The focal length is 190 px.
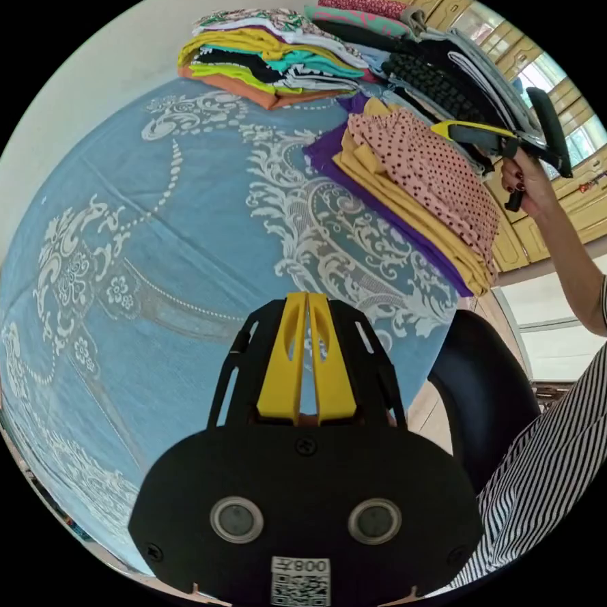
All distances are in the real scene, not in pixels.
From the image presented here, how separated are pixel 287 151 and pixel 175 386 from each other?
409 mm

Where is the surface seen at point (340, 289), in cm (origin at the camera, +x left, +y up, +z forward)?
(-5.0, 1.9, 25.8)

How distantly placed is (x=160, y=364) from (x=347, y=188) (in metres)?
0.386

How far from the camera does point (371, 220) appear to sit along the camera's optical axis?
290 millimetres

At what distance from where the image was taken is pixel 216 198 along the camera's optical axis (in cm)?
24.6

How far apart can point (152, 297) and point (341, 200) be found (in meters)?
0.318

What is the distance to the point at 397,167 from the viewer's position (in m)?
0.262

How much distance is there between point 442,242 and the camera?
0.895 ft

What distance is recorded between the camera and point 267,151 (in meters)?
0.275

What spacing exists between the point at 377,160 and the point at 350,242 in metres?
0.170

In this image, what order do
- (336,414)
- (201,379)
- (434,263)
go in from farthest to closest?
1. (434,263)
2. (201,379)
3. (336,414)

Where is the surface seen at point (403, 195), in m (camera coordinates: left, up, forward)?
(-0.170, 0.184, 0.271)

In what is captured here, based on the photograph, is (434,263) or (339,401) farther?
(434,263)

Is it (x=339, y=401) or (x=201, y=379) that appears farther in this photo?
(x=201, y=379)

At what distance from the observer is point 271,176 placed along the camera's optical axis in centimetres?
26.8

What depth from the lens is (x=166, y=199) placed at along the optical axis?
0.759ft

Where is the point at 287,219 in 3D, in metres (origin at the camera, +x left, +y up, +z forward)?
(0.023, 0.121, 0.261)

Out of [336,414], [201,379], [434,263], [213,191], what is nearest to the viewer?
[336,414]

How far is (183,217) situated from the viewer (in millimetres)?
233

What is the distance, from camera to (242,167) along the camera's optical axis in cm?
26.2

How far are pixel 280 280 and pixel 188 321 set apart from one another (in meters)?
0.129

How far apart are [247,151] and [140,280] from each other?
27.5 centimetres
